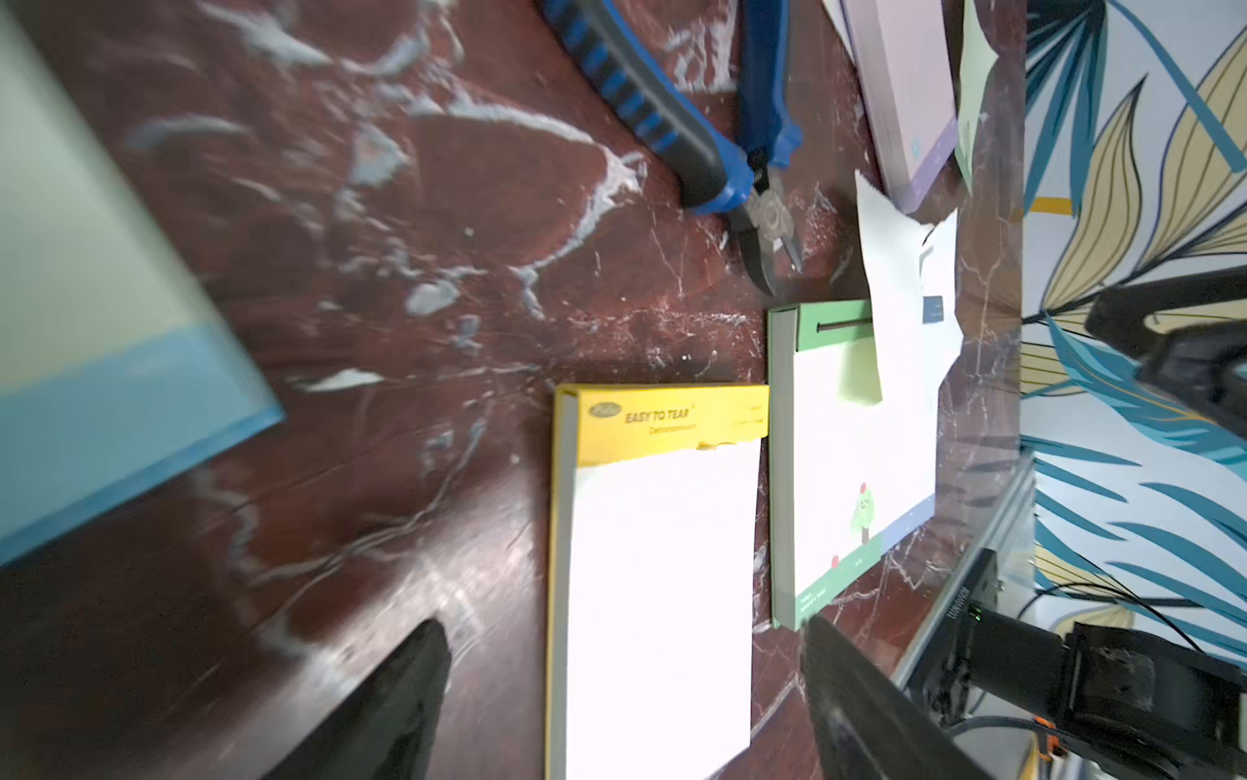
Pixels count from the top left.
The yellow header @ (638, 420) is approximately 0.8 inches in width.
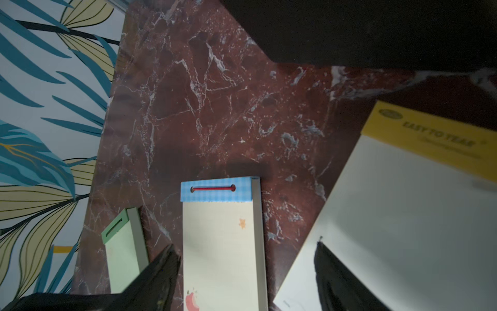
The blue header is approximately 0.8 inches in width.
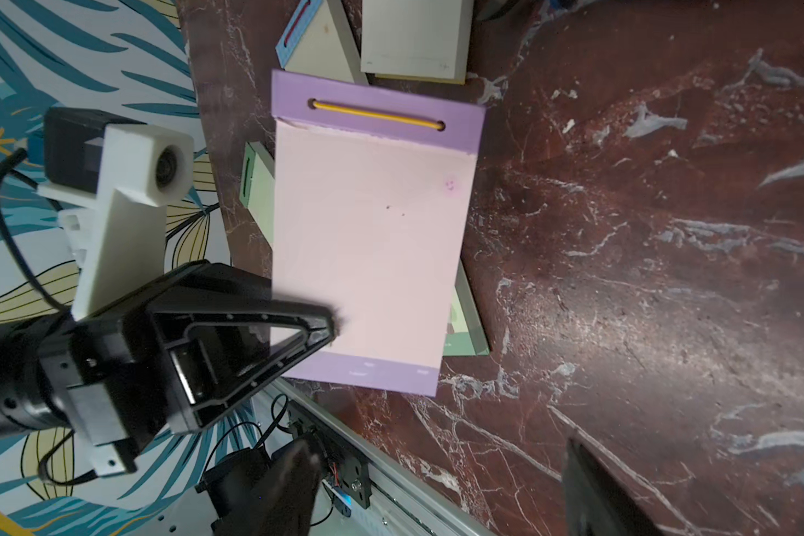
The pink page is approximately 3.5 inches in width.
